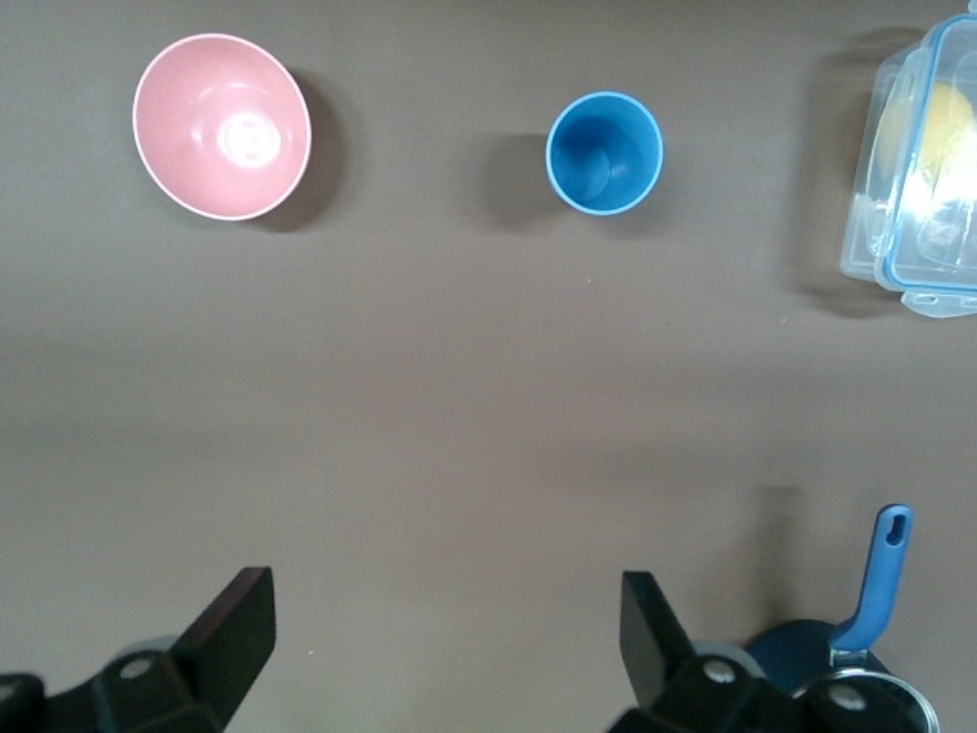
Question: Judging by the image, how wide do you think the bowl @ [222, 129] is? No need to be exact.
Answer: I'd estimate 13 cm.

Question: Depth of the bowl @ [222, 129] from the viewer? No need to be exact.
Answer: It's 49 cm away.

